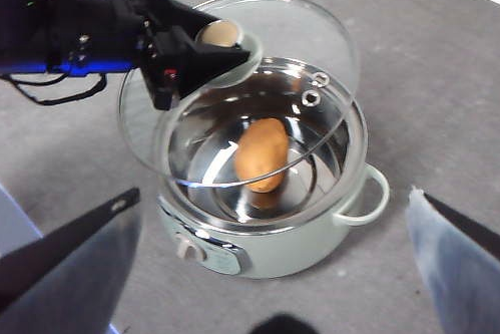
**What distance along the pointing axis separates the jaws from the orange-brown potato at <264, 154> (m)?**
I'd say 0.347 m.

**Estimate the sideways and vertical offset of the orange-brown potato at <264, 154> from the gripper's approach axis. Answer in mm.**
It's 13 mm left and 160 mm down.

